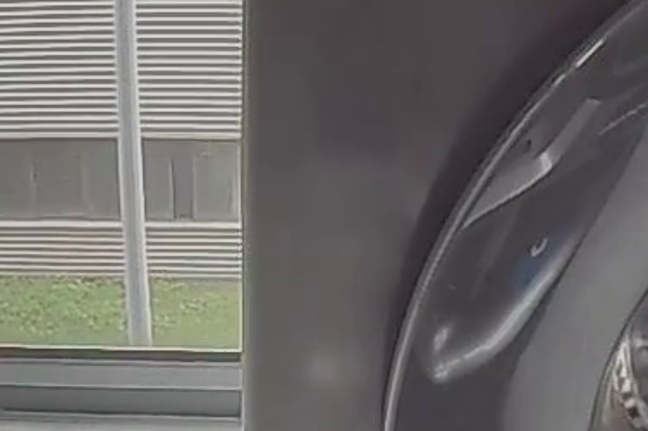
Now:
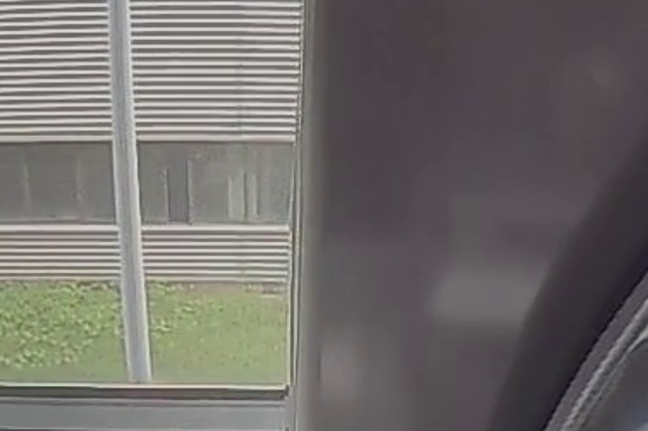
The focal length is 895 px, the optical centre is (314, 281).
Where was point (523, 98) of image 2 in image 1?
[406, 41]
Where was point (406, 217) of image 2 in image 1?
[324, 129]
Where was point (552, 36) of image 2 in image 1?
out of view
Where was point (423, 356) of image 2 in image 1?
[340, 237]
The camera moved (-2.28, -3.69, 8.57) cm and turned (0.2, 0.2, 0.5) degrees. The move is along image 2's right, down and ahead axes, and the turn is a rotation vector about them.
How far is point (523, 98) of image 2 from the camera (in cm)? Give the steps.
In image 1: (406, 41)
Lens distortion: small
Corrected for the turn = (406, 41) rotated by (-0.2, -0.2, -0.5) degrees = (401, 44)
Shift in x = 401 - 523 = -122 px
Pixels from centre = 401 - 314 = 87 px
Depth = (focal length * move right - pixels from centre * move ahead) / shift = (895 * (-2.28) - 87 * 8.57) / (-122) = (-2040.6 - 745.59) / (-122) = -2786.19 / (-122) = 22.8 cm
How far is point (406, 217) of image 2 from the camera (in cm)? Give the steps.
In image 1: (324, 129)
Lens distortion: small
Corrected for the turn = (324, 129) rotated by (-0.2, -0.2, -0.5) degrees = (320, 132)
Shift in x = 320 - 406 = -86 px
Pixels from centre = 320 - 314 = 6 px
Depth = (focal length * move right - pixels from centre * move ahead) / shift = (895 * (-2.28) - 6 * 8.57) / (-86) = (-2040.6 - 51.42) / (-86) = -2092.02 / (-86) = 24.3 cm
